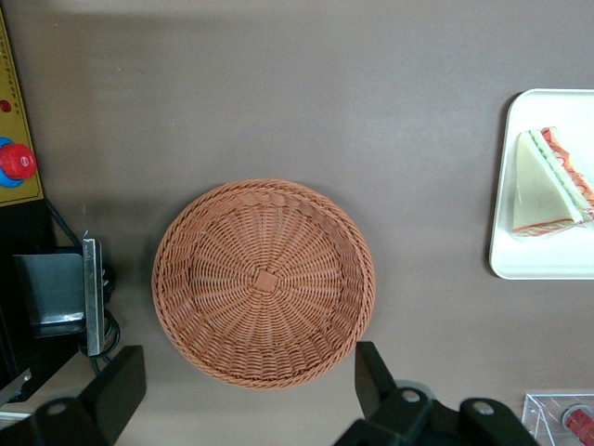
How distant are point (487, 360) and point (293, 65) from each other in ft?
1.739

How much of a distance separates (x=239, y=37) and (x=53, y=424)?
46.9 cm

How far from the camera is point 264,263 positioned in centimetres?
50.4

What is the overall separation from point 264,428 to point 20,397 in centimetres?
34.0

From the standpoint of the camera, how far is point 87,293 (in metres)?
0.439

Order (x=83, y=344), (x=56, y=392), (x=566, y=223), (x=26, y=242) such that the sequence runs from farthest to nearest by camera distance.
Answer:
(x=56, y=392), (x=83, y=344), (x=26, y=242), (x=566, y=223)

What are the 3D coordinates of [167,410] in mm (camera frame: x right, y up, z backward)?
(-211, -291, -571)

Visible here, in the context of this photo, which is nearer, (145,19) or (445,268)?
(145,19)

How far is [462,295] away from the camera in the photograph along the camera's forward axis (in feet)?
1.777

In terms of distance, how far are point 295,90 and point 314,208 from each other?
157mm

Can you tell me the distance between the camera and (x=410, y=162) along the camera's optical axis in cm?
49.7

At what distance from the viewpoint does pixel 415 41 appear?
46.4 cm

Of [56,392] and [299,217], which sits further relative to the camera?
[56,392]

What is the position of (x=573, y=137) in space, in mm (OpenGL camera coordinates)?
(377, 125, -493)

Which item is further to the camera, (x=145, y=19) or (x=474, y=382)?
(x=474, y=382)

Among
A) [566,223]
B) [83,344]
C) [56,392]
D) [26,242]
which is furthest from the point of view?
[56,392]

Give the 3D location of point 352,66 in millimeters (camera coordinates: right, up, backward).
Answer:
(69, 211, -468)

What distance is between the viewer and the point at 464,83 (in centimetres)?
47.7

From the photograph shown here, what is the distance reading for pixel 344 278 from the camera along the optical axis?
51.3 centimetres

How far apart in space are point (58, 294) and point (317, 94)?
42.3 cm

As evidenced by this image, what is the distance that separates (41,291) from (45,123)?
0.220m

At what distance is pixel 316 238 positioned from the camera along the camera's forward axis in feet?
1.641

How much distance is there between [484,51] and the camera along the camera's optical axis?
46.9cm
